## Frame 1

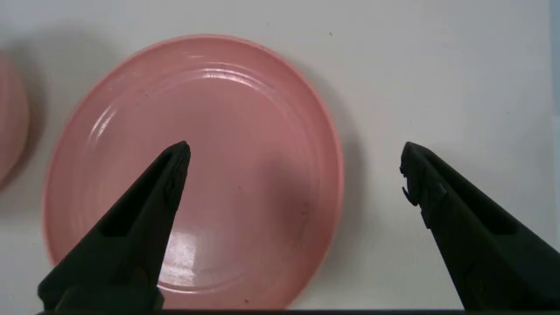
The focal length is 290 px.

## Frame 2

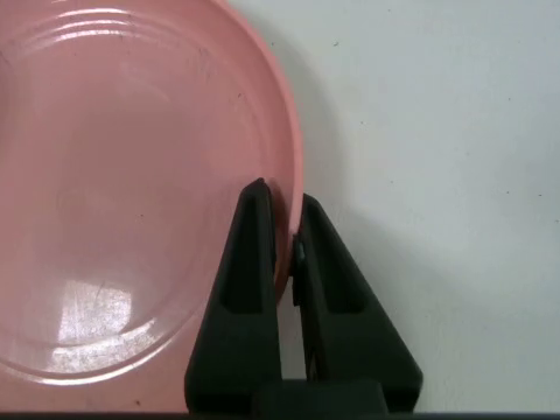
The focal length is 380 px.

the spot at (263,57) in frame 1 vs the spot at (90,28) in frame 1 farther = the spot at (90,28) in frame 1
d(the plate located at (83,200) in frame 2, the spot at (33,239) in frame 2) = 25 mm
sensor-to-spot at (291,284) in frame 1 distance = 141 mm
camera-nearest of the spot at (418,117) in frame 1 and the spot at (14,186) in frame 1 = the spot at (418,117) in frame 1
